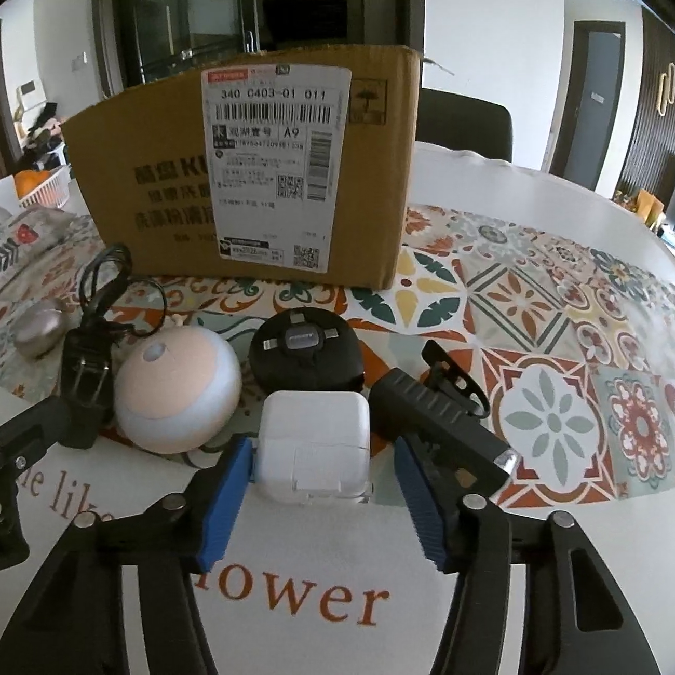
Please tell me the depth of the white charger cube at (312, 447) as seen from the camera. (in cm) 11.4 cm, roughly.
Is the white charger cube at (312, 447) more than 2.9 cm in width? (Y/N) Y
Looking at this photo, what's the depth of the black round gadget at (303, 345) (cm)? Its depth is about 15.0 cm.
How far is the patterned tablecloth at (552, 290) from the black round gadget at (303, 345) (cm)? roughly 22.0 cm
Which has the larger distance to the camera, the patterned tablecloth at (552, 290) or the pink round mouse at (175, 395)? The patterned tablecloth is further.
